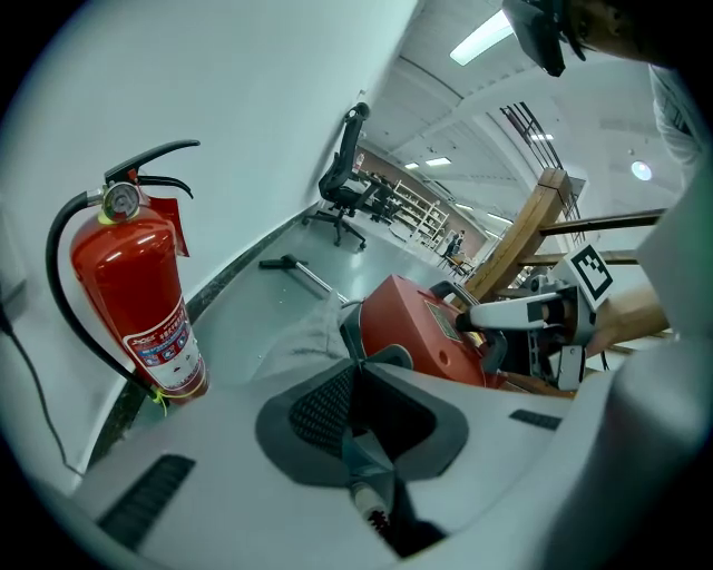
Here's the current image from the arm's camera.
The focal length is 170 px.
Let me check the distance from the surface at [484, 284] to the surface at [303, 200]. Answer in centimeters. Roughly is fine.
About 148 centimeters.
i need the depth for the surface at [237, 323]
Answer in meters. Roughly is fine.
About 0.47 meters.
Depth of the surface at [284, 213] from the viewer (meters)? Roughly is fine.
About 0.98 meters.
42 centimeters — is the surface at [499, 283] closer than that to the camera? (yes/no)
No.
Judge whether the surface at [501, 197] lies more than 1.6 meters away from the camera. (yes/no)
Yes.
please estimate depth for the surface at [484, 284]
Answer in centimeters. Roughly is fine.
About 82 centimeters.
